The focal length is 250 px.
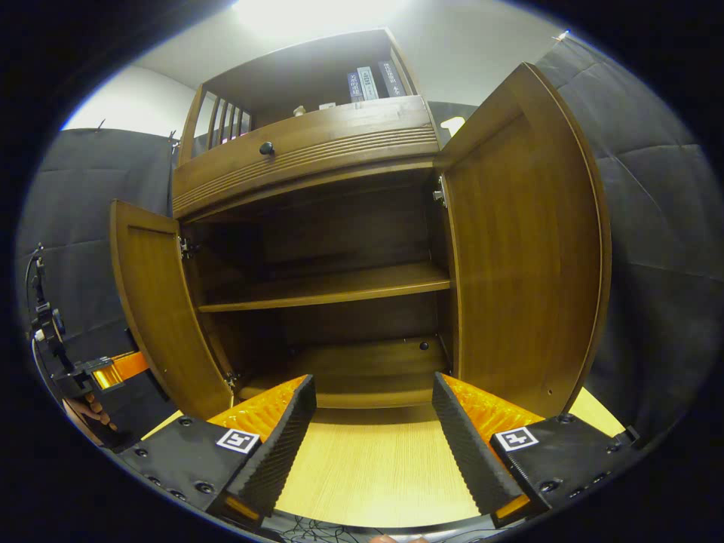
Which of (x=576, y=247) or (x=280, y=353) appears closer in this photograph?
(x=576, y=247)

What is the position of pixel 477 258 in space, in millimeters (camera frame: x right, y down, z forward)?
(133, -18, 258)

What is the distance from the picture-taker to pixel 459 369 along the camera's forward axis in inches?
14.57

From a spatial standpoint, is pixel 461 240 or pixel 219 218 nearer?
pixel 461 240

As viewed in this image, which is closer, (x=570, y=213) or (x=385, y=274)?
(x=570, y=213)

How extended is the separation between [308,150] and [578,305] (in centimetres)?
42.4

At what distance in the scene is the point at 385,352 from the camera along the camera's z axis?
2.237 feet

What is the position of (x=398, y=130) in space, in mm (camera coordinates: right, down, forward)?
(56, -261, 331)

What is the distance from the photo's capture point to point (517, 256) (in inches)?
6.33

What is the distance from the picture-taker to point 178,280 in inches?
16.38

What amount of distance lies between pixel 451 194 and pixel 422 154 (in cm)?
9.2

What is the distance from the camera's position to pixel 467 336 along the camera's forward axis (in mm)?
332

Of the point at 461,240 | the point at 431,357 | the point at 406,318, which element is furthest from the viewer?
the point at 406,318

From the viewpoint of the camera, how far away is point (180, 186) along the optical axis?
0.401 meters

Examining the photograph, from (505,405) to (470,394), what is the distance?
2.3cm

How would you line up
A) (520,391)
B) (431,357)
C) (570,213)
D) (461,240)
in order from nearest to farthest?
(570,213)
(520,391)
(461,240)
(431,357)

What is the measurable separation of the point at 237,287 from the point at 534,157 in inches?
27.05

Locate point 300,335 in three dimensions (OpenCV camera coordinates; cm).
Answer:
(-22.1, 25.6, 81.8)

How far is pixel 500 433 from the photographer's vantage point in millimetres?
59

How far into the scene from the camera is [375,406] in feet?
1.445

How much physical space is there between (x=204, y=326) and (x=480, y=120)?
2.056 ft

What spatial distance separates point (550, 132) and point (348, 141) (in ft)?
1.100

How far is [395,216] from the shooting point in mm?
667
